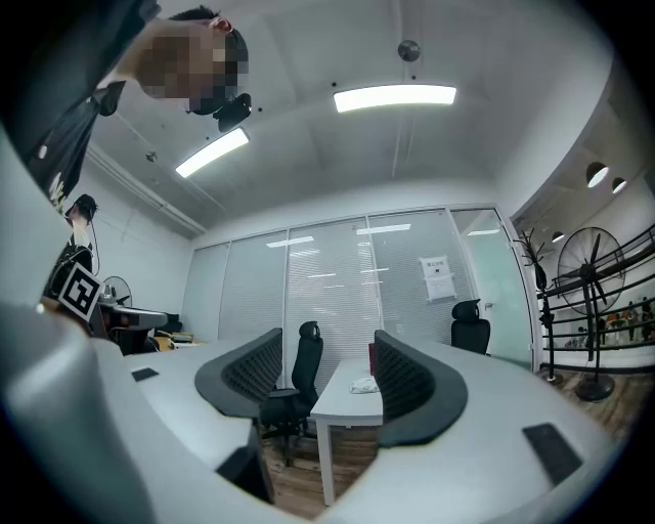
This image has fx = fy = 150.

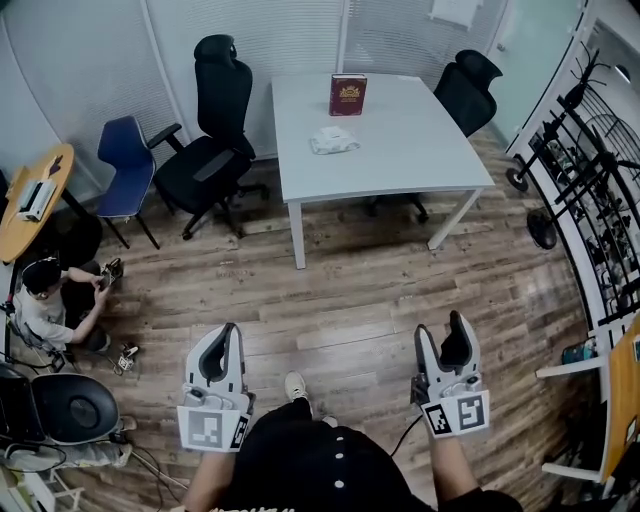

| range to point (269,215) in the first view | 2.29 m |
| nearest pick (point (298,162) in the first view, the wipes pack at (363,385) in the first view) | The wipes pack at (363,385) in the first view |
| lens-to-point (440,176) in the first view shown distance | 1.89 m |
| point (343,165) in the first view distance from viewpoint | 2.33 m |
